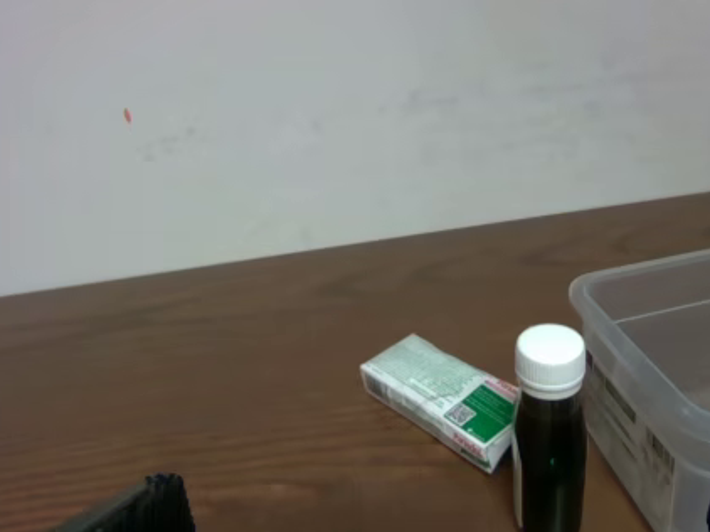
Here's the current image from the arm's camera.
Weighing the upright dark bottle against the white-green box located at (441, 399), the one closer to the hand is the upright dark bottle.
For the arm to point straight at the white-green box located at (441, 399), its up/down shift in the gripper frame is 0.126 m down.
